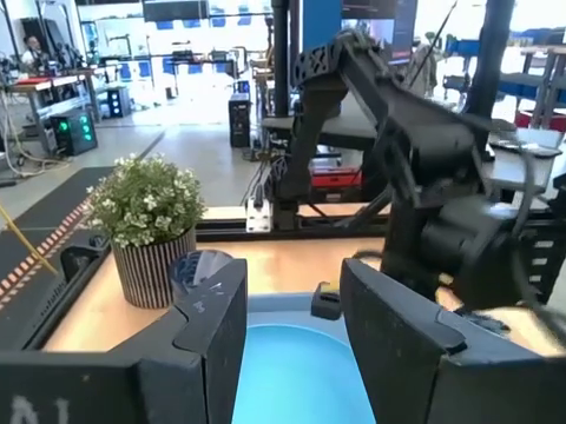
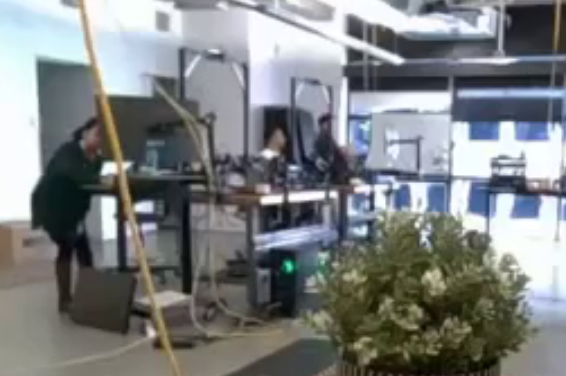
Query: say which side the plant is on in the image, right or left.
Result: right
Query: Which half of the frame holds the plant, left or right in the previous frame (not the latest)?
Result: left
